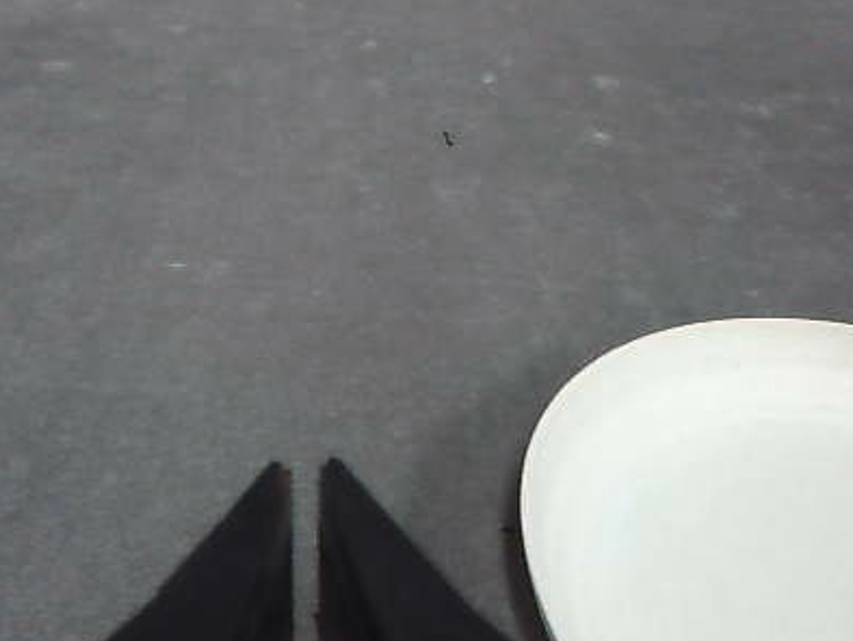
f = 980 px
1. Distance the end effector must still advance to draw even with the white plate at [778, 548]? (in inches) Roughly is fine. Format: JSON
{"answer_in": 5}
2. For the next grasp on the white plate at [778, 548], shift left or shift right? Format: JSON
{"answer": "right"}
